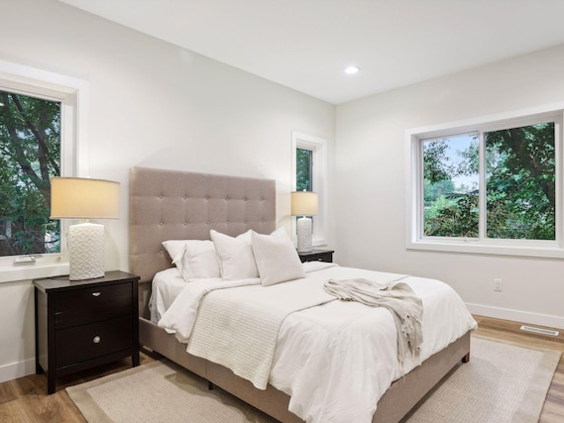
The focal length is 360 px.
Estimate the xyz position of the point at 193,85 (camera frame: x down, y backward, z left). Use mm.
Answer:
(-1247, -3514, 875)

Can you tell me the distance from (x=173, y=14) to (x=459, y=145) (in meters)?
3.41

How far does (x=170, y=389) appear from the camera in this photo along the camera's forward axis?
7.45ft

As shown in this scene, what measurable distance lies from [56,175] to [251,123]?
6.82ft

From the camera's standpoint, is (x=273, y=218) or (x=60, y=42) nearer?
(x=60, y=42)

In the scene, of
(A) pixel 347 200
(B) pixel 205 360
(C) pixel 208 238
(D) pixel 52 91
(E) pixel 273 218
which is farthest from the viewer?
(A) pixel 347 200

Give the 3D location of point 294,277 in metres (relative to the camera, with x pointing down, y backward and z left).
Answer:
(0.52, -2.79, -0.10)

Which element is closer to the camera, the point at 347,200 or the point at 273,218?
the point at 273,218

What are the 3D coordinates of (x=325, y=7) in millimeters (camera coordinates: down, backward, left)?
(-1574, -2753, -335)

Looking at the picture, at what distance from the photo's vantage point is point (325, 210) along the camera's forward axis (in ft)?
16.6

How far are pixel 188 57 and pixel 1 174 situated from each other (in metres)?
1.91

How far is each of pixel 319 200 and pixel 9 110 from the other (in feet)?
11.8

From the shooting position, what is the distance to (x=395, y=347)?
1.84 m

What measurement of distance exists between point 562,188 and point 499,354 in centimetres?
182

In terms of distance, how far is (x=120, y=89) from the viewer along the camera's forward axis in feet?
9.74

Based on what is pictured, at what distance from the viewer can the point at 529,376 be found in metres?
2.47

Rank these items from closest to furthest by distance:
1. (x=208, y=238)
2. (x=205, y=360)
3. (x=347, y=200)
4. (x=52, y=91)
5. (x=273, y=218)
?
(x=205, y=360) → (x=52, y=91) → (x=208, y=238) → (x=273, y=218) → (x=347, y=200)

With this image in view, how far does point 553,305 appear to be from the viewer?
3520 mm

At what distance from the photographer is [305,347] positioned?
1.70 m

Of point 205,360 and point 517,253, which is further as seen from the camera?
point 517,253

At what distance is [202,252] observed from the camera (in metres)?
2.95

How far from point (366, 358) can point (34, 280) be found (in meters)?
2.29

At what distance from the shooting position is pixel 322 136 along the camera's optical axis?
4999 millimetres
